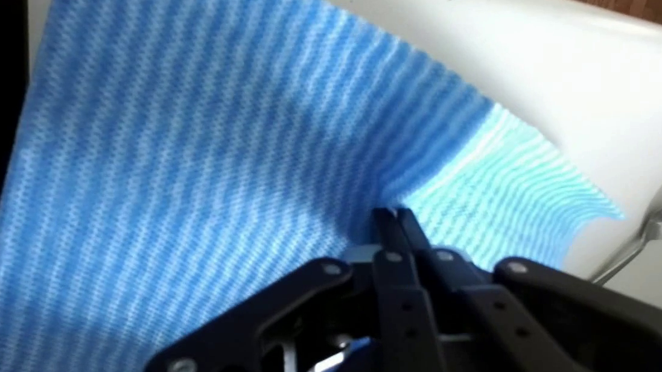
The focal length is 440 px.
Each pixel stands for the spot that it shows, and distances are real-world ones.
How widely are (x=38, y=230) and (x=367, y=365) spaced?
0.108 meters

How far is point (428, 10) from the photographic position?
0.199 metres

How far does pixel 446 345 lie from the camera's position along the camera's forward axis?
3.72 inches

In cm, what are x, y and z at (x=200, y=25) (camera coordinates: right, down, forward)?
(-4.2, -5.1, 13.9)

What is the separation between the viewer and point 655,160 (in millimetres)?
277

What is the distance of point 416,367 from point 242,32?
0.116 metres

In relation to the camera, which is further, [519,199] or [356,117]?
[519,199]

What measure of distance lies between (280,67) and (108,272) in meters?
0.091

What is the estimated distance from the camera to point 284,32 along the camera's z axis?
151 mm

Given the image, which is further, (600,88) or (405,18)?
(600,88)

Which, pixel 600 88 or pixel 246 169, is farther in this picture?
pixel 600 88

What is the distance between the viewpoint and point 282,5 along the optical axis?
0.148 metres

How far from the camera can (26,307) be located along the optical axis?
13.6cm

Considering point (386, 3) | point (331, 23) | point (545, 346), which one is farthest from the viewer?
point (386, 3)

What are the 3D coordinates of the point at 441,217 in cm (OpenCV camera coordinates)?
(4.6, 1.3, 18.6)

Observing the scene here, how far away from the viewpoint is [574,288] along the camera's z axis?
0.113 meters

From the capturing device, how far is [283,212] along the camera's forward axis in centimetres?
16.7

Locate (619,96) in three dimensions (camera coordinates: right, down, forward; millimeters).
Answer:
(159, -50, 252)

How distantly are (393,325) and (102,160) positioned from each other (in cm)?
10.2

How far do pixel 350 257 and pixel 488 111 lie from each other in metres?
0.076

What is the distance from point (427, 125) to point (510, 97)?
0.276 ft

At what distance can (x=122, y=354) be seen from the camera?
0.509 feet

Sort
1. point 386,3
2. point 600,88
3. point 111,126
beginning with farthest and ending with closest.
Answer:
point 600,88 > point 386,3 > point 111,126
